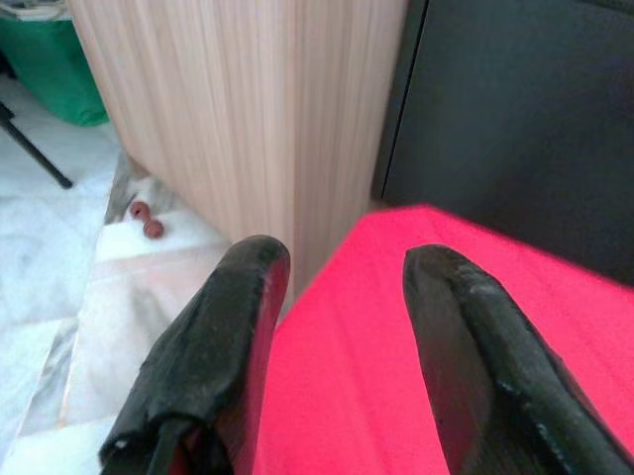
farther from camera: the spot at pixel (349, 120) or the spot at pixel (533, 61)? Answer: In this photo, of the spot at pixel (349, 120) and the spot at pixel (533, 61), the more distant one is the spot at pixel (349, 120).
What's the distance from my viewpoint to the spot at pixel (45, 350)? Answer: Measured from the camera, the spot at pixel (45, 350) is 27.4 inches away.
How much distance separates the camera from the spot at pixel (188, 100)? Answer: From the viewpoint of this photo, the spot at pixel (188, 100) is 22.5 inches away.
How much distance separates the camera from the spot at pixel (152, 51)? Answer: The distance from the camera to the spot at pixel (152, 51) comes out to 22.4 inches.
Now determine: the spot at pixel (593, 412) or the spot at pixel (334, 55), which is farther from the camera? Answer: Of the two, the spot at pixel (593, 412) and the spot at pixel (334, 55), the farther is the spot at pixel (334, 55).
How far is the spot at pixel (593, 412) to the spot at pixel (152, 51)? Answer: The spot at pixel (152, 51) lies at a distance from the spot at pixel (593, 412) of about 25.3 inches.
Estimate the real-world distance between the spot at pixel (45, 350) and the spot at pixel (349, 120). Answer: Straight-line distance, the spot at pixel (45, 350) to the spot at pixel (349, 120): 25.5 inches.
